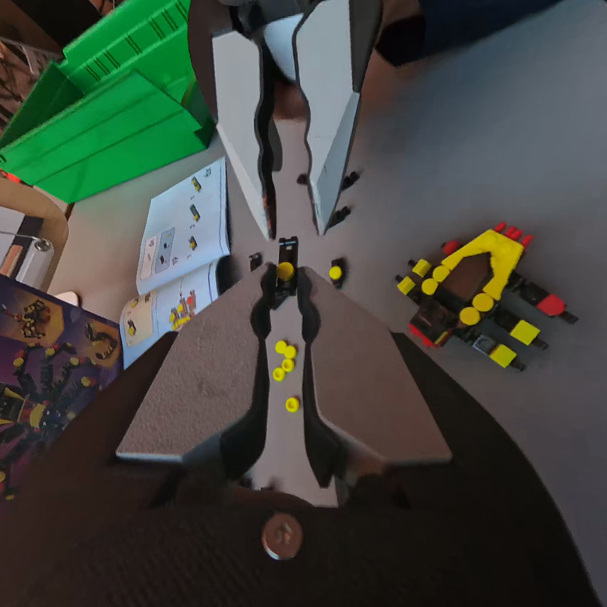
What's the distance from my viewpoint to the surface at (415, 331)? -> 17.5 cm.
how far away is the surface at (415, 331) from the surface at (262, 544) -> 14.2 cm.
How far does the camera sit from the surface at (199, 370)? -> 8.2 cm.
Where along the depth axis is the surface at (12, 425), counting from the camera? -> 19.1 cm.
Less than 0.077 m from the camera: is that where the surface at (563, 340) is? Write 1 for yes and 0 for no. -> 0
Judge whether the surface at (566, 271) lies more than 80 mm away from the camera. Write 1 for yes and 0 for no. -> 1
